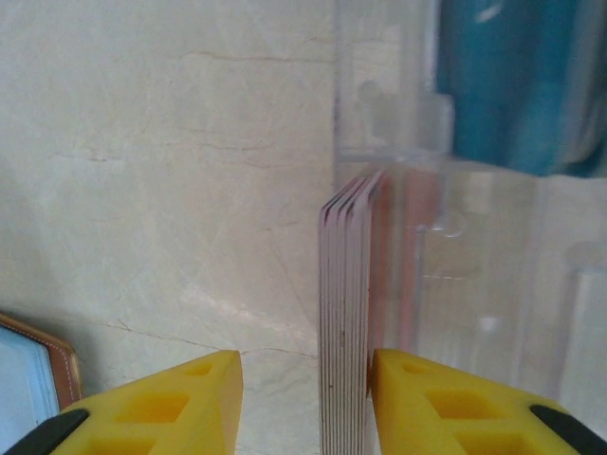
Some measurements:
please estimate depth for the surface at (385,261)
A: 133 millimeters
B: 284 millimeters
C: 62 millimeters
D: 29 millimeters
A
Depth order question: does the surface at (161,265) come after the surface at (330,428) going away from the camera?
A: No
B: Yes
B
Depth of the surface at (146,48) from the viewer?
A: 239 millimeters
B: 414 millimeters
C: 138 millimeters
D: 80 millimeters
C
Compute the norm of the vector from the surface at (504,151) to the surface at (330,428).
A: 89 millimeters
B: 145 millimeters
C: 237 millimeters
A
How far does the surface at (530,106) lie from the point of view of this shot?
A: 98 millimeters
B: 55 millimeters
A
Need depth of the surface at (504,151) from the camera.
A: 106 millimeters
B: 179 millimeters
A
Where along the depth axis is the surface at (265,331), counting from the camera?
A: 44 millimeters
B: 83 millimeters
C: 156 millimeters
C
